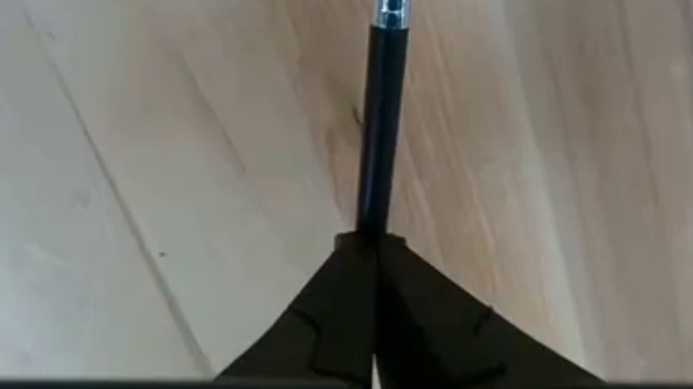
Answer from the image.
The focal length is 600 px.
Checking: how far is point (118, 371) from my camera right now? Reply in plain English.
Point (118, 371) is at a depth of 14.8 cm.
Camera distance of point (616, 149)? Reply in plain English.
The distance from the camera to point (616, 149) is 12.6 cm.
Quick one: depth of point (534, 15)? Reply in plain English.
Seen from the camera, point (534, 15) lies at a depth of 11.4 cm.
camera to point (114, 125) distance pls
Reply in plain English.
Point (114, 125) has a depth from the camera of 12.1 cm.
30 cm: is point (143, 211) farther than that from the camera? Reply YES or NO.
NO
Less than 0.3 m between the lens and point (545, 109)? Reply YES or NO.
YES
